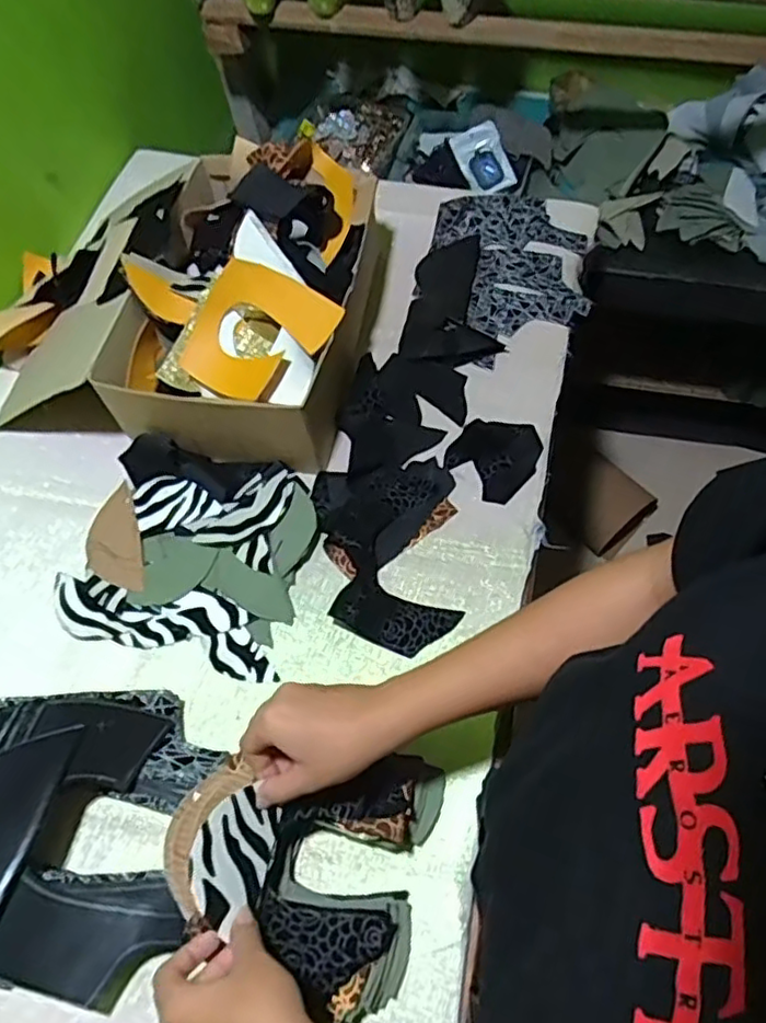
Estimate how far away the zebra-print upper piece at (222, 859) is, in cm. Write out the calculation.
Edge pixels: (244, 762), (190, 929)
Actual size ≈ 12.0 cm
Apparent size = √((244 - 190)² + (929 - 762)²) = 176 px
Focal length ≈ 690 px
Depth = focal length · actual size / apparent size = 690 · 12.0 / 176 = 47.0 cm
